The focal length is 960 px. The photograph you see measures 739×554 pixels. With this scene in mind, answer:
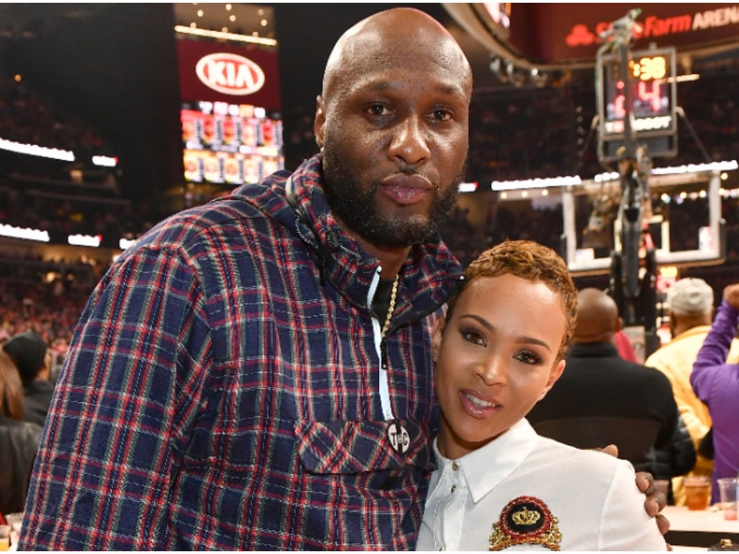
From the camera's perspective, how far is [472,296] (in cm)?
178

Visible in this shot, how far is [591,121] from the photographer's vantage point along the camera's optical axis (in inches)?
826

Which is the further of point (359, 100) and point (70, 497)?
point (359, 100)

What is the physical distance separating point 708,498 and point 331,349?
2956 mm

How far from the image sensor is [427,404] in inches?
67.3

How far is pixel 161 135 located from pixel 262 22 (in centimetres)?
338

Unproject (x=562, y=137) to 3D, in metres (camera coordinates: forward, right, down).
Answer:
(21.31, 4.30, -3.10)

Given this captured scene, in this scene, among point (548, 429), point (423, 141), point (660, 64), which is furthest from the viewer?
point (660, 64)

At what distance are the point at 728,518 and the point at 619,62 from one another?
5444 mm

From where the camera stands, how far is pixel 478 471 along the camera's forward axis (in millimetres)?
1737

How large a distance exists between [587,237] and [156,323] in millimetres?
7953

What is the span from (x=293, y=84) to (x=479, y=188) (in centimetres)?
500

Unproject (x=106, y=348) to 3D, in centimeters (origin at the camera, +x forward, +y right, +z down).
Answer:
(133, -37, 10)

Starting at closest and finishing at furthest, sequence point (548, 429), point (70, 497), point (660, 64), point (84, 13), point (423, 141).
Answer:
1. point (70, 497)
2. point (423, 141)
3. point (548, 429)
4. point (660, 64)
5. point (84, 13)

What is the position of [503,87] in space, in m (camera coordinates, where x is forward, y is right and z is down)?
(21.89, 3.05, -4.33)

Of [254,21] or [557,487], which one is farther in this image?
[254,21]

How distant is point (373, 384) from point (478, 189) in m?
20.4

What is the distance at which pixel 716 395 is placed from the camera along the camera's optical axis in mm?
4162

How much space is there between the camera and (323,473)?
141 centimetres

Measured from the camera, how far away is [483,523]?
1.70m

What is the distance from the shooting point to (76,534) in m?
1.26

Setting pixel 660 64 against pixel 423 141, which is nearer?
pixel 423 141

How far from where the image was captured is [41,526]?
127 cm
